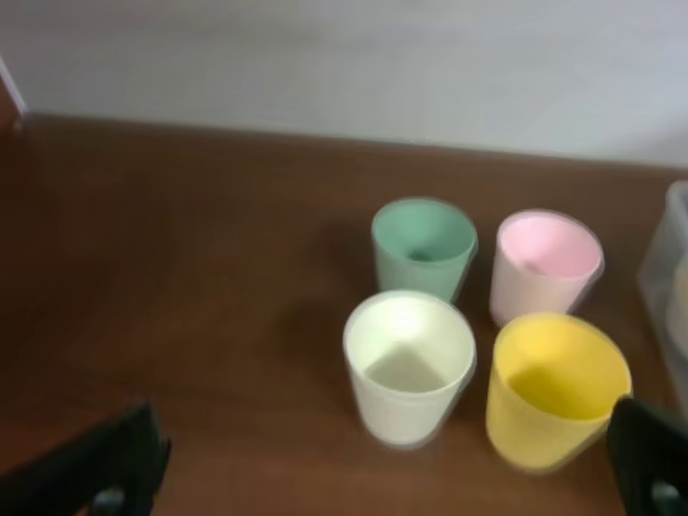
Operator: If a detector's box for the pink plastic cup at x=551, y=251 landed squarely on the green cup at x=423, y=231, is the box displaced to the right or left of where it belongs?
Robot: left
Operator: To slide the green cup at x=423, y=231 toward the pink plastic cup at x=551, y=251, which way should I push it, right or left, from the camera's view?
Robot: right
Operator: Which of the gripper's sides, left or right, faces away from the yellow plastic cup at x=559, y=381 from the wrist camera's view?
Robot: left
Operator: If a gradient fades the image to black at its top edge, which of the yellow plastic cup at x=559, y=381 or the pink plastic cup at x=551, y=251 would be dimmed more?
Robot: the pink plastic cup
